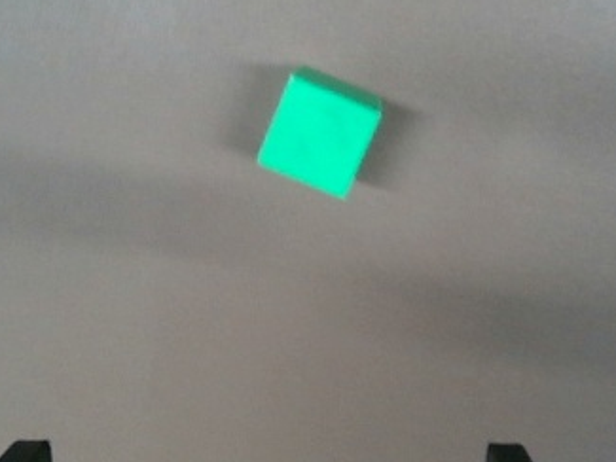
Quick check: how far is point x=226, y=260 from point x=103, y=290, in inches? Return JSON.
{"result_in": 2.4}
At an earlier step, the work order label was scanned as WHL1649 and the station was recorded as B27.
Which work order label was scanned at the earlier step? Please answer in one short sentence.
The scanned work order label was WHL1649.
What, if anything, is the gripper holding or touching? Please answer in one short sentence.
The gripper does not appear to be holding or touching anything.
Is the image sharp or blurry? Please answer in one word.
Blurry
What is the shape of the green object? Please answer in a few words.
A cube or block
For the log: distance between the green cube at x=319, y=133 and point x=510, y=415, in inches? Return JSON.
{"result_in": 6.3}
